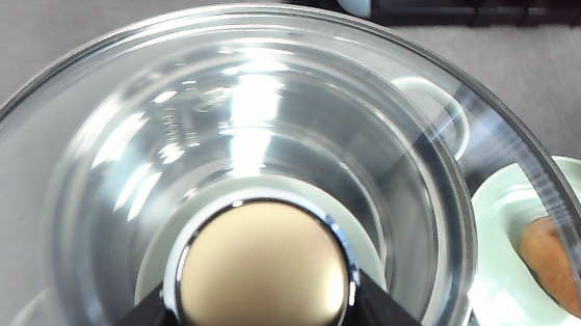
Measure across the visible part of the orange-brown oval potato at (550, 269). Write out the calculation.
Real size: about 7.8 cm
Endpoints: (531, 224), (567, 311)
Size in pixels = sqrt((567 - 531)^2 + (311 - 224)^2) = 94 px
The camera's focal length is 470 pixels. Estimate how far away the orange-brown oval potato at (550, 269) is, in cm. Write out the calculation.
Depth = focal length * real size / size in pixels = 470 * 7.8 / 94 = 39.0 cm
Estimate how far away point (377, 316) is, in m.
0.10
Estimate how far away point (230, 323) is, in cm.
10.3
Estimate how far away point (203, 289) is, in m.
0.10
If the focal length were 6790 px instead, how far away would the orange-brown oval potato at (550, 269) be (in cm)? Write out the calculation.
Depth = focal length * real size / size in pixels = 6790 * 7.8 / 94 = 563.4 cm
